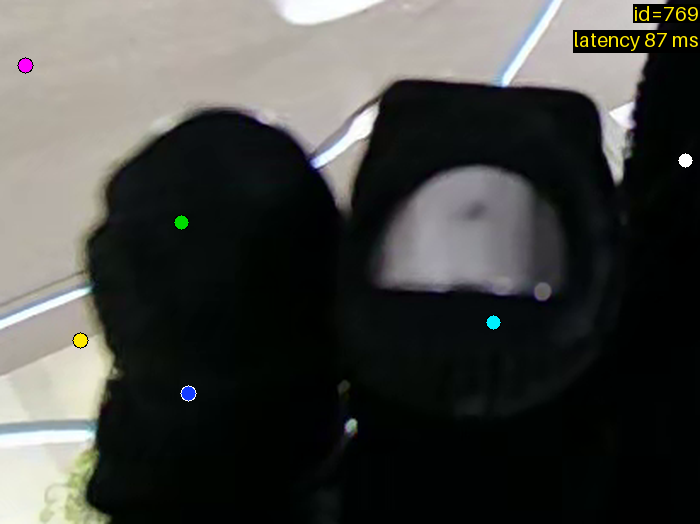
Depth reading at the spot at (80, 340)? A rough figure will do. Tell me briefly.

20 inches, roughly.

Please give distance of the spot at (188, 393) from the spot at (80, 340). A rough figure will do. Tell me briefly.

Close to 18 inches.

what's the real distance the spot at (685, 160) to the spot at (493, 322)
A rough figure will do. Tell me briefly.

About 1 inch.

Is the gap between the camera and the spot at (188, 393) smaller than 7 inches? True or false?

true

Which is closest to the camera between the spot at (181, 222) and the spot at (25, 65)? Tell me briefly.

Closer: the spot at (181, 222)

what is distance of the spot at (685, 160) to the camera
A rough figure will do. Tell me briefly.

3 inches from the camera.

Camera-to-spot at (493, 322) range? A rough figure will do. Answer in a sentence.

It's roughly 3 inches from the lens.

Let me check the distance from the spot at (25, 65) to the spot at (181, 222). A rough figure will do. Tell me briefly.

Best guess: 4 inches.

